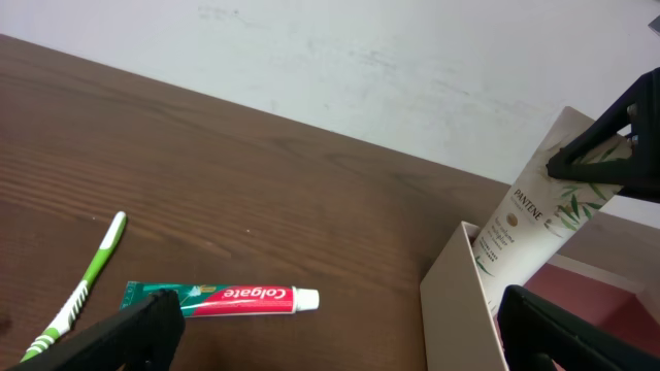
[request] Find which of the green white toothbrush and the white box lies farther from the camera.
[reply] The white box
